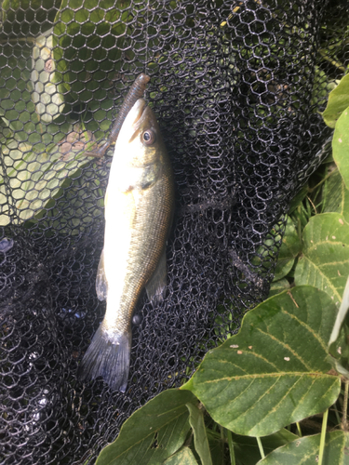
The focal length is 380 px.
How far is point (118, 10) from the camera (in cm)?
32.6
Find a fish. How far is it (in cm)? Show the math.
Location: (131, 241)
Edges: (109, 386), (151, 110)
Span in pixels = sqrt((151 - 109)^2 + (386 - 110)^2) = 279 px
Actual span ≈ 25.9 cm
Distance = focal length * actual span / span in pixels = 380 * 25.9 / 279 = 35.3 cm
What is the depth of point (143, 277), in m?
0.359
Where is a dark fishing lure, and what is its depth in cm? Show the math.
Location: (124, 112)
Edges: (98, 155), (146, 74)
Span in pixels = sqrt((146 - 98)^2 + (155 - 74)^2) = 94 px
Actual span ≈ 8.1 cm
Distance = focal length * actual span / span in pixels = 380 * 8.1 / 94 = 32.7 cm
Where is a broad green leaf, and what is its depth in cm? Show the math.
Location: (272, 365)
Edges: (218, 421), (331, 300)
Span in pixels = sqrt((331 - 218)^2 + (421 - 300)^2) = 166 px
Actual span ≈ 11.9 cm
Distance = focal length * actual span / span in pixels = 380 * 11.9 / 166 = 27.2 cm
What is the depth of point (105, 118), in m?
0.363
